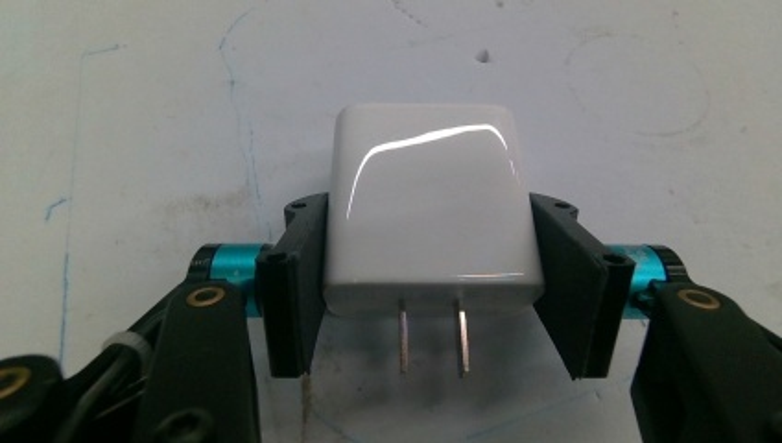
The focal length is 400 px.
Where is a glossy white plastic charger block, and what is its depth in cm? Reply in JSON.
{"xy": [432, 244], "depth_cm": 8.3}
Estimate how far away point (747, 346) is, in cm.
5.7
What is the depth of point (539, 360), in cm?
9.9
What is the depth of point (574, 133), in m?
0.13
